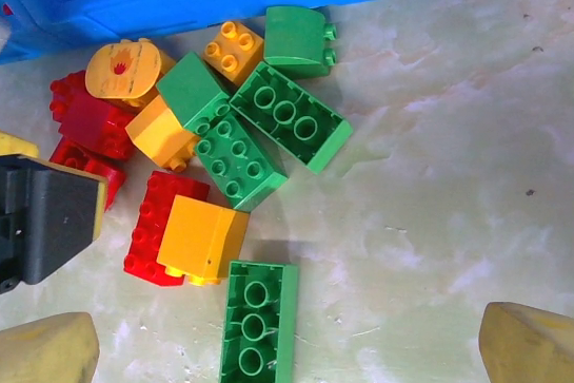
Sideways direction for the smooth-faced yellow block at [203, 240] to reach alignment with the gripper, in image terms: right.
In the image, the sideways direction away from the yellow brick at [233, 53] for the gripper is right.
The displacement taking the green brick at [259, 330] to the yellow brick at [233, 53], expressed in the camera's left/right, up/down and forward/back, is 18 millimeters left, 151 millimeters up and 40 millimeters forward.
